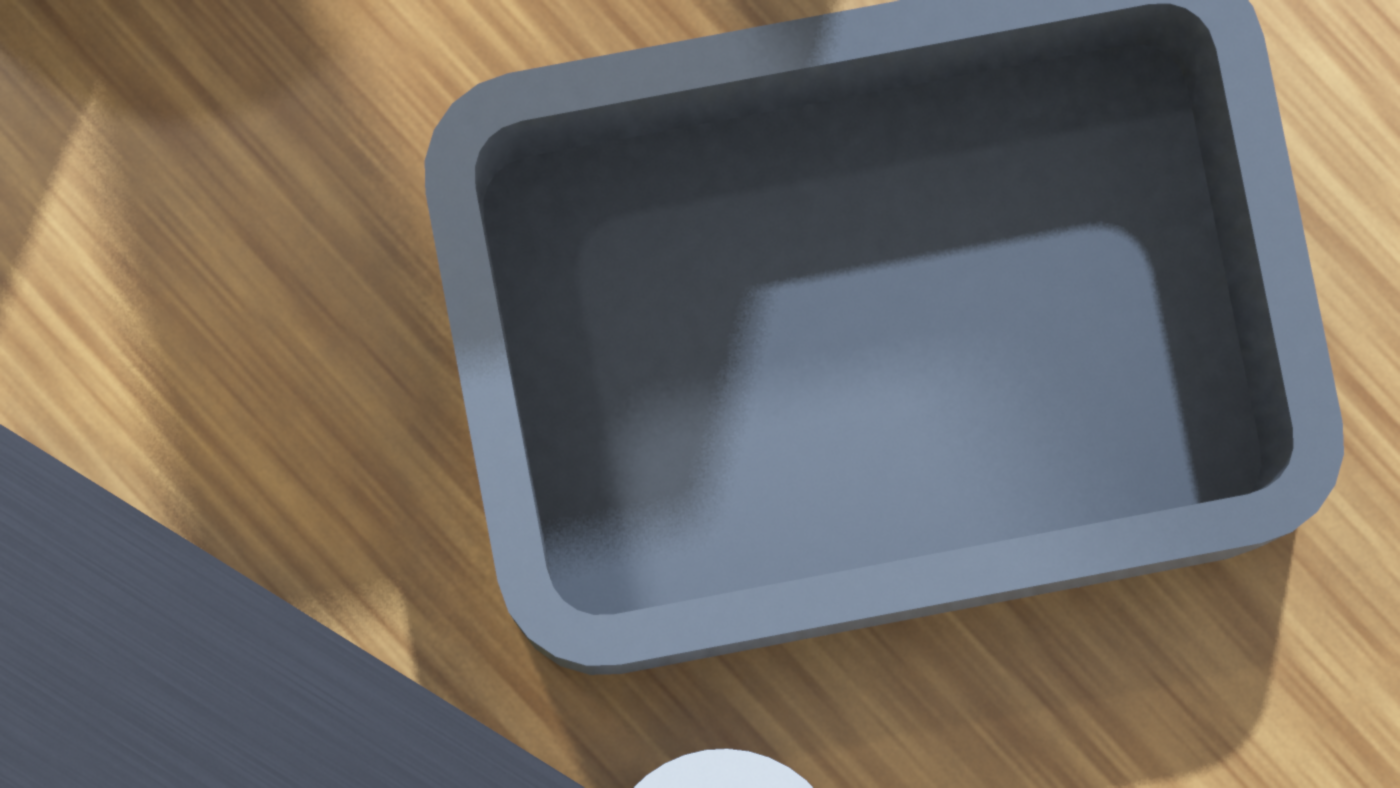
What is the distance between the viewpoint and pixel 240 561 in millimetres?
691

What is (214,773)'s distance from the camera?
1.329 ft

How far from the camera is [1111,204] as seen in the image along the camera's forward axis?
694 millimetres

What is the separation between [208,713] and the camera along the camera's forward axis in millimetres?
405

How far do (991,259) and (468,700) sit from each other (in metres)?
0.10

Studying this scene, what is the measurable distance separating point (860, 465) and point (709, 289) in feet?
0.11

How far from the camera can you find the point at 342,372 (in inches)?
27.31

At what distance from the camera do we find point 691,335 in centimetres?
69.2

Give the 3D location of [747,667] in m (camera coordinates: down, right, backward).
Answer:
(0.040, 0.007, -0.690)

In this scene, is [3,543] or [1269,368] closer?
[3,543]

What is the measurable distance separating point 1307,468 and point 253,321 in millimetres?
157

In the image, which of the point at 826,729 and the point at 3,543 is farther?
the point at 826,729

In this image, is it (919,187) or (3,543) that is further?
(919,187)

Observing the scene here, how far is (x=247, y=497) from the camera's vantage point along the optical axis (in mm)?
692

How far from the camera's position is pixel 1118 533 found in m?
0.66

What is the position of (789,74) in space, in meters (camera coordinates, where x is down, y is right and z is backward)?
(-0.045, 0.013, -0.664)

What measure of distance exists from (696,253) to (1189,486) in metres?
0.08
